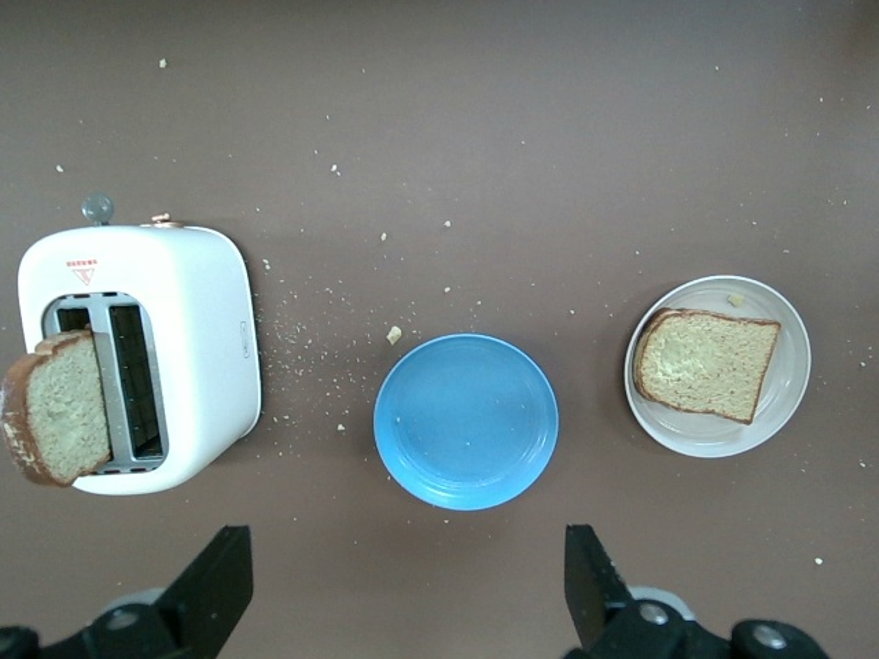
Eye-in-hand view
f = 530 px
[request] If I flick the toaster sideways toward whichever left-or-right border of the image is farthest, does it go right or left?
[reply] Right
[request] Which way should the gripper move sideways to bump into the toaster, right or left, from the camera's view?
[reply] Left
